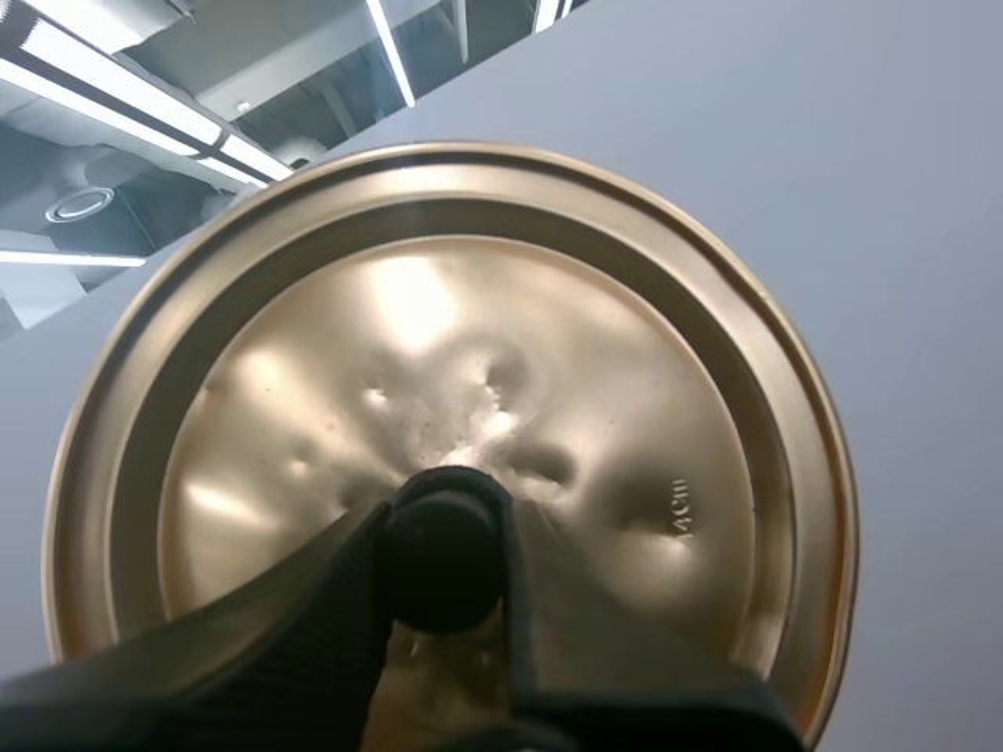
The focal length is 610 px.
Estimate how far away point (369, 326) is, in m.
0.142
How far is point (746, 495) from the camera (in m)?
0.144
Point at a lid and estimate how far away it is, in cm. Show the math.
Location: (506, 312)
Edges: (93, 379), (849, 465)
Size in the image = √((849 − 93)² + (465 − 379)²) = 761 px
Actual size ≈ 17.2 cm
Distance = focal length × actual size ÷ size in the image = 610 × 17.2 ÷ 761 = 13.8 cm
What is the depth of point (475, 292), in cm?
14.1
